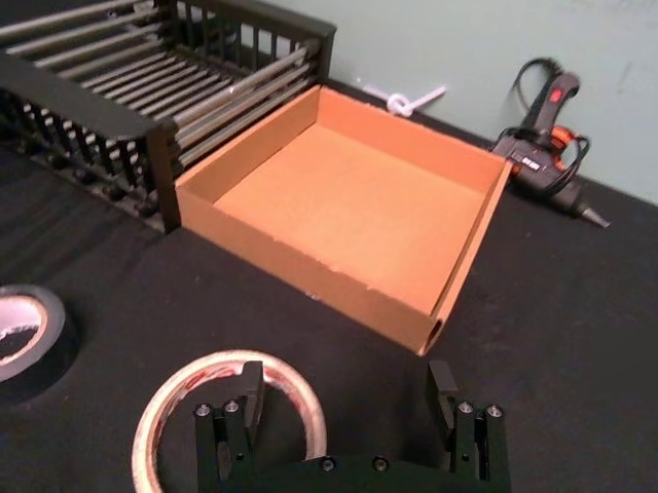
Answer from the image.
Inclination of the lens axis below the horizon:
46°
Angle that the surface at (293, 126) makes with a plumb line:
0°
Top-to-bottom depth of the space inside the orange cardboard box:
4 centimetres
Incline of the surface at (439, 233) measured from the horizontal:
1°
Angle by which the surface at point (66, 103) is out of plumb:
89°
